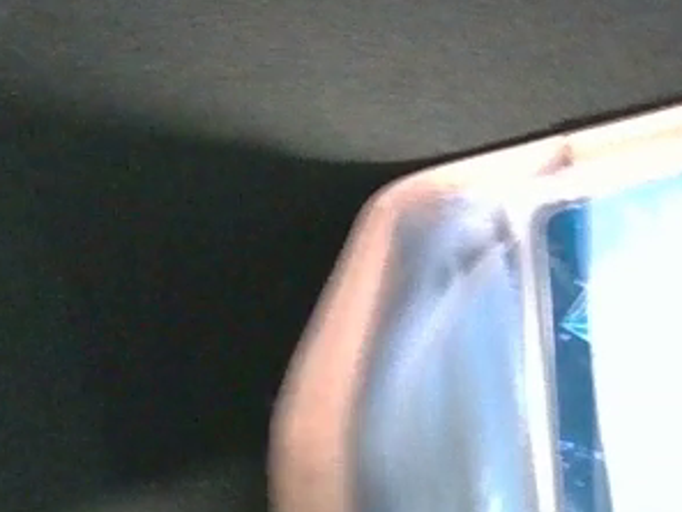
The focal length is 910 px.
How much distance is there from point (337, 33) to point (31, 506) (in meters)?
0.071

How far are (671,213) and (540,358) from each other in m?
0.032

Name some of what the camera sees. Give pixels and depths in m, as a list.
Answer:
- blue card [570,319]: 0.134 m
- holder [429,478]: 0.094 m

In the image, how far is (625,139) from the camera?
13.6 cm

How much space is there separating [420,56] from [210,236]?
0.123ft

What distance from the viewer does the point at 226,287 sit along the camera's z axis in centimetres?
12.0

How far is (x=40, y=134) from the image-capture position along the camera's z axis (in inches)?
4.24

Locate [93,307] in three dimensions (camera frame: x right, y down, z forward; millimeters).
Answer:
(-29, 6, 114)

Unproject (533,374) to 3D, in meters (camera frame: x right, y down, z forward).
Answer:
(0.030, 0.018, 0.136)

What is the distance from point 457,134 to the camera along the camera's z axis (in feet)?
0.424

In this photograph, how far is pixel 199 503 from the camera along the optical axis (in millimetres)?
125

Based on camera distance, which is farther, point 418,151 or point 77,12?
point 418,151

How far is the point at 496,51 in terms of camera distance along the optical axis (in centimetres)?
12.9

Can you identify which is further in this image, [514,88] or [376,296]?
[514,88]

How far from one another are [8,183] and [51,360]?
0.86 inches

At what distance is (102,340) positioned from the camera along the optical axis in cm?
11.5

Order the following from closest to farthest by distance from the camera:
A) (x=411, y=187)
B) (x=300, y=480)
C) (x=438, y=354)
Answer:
(x=300, y=480) < (x=438, y=354) < (x=411, y=187)

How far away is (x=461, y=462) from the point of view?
0.104 meters
